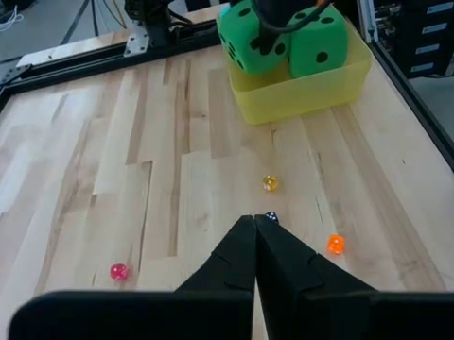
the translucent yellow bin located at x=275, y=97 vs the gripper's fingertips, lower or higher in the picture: Higher.
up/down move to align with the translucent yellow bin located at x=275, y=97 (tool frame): 10 mm up.
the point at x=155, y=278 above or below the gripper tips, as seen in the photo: Below.
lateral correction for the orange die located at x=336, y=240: Right.
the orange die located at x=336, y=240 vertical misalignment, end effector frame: 113 mm down.
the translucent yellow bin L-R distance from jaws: 55 mm to the right.
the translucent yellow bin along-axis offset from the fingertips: 327 mm.
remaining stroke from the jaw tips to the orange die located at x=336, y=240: 169 mm.
